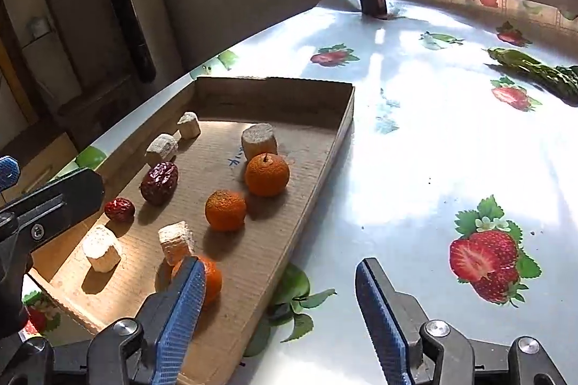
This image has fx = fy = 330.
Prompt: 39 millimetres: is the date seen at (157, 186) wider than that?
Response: no

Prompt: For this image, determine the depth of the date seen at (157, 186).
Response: about 0.27 metres

